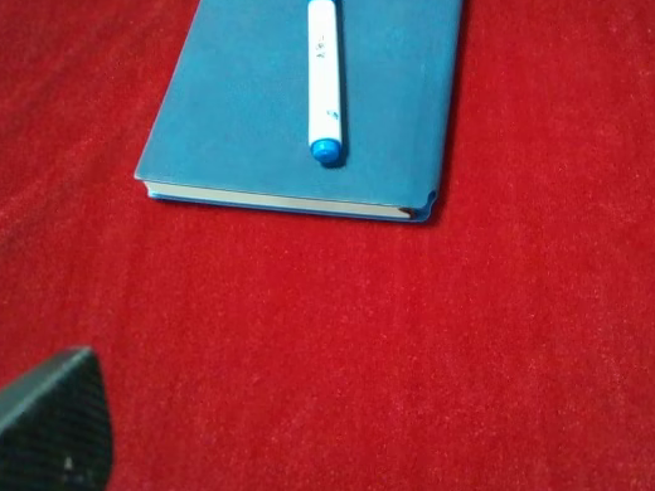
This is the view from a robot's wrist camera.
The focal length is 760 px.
If the gripper were to line up with the slate-blue notebook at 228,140, would it shift left or right? left
Going 60 centimeters along the direction the fingers point: short of the slate-blue notebook still? No.
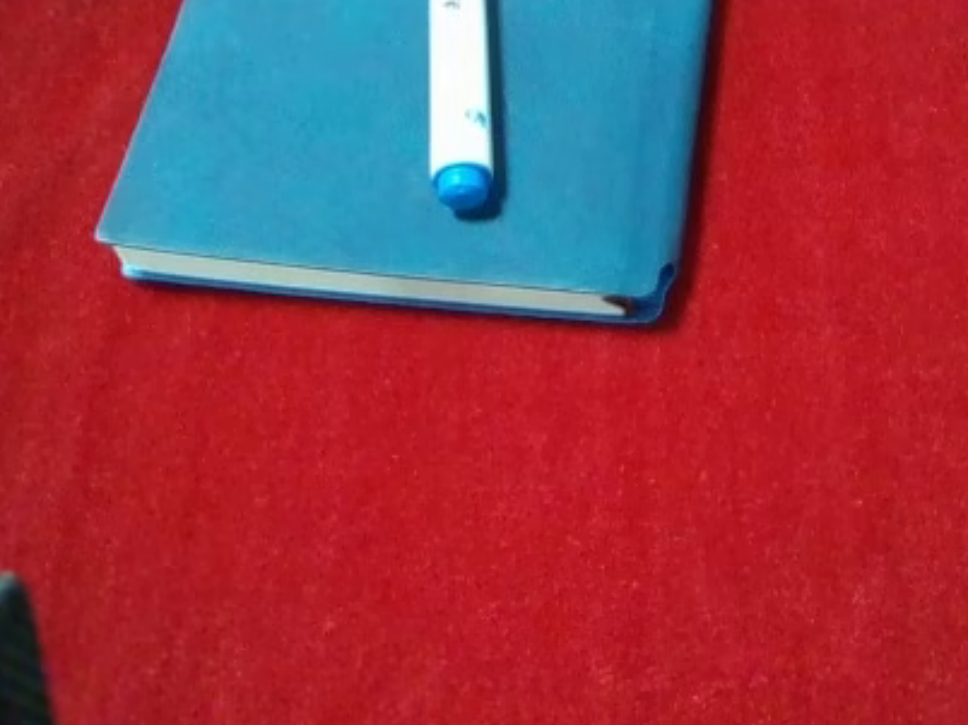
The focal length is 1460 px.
If the gripper were to line up with the slate-blue notebook at 273,174, would it shift left or right? left
Going 20 centimeters along the direction the fingers point: short of the slate-blue notebook at 273,174 still? Yes.
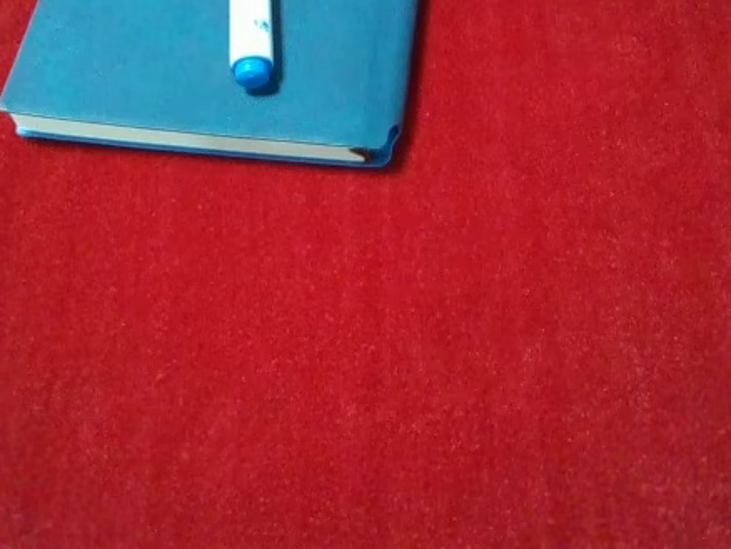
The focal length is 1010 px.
If the gripper were to line up with the slate-blue notebook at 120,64, would it shift left or right? left
Going 13 centimeters along the direction the fingers point: short of the slate-blue notebook still? Yes.
